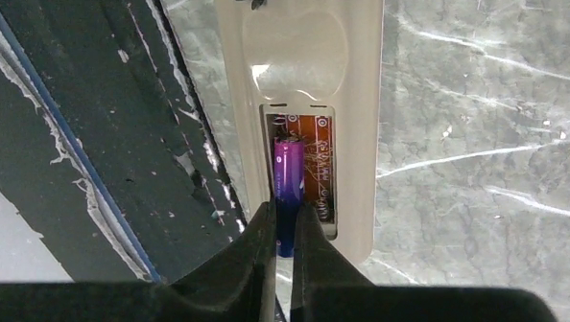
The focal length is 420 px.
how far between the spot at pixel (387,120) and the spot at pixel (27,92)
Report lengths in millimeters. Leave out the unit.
140
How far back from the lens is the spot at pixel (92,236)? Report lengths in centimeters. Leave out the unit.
21.3
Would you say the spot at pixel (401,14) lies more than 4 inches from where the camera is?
yes
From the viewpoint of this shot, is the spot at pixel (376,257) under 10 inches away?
yes
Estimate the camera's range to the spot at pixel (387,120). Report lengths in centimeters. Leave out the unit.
14.9
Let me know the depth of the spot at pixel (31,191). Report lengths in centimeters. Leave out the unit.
20.2
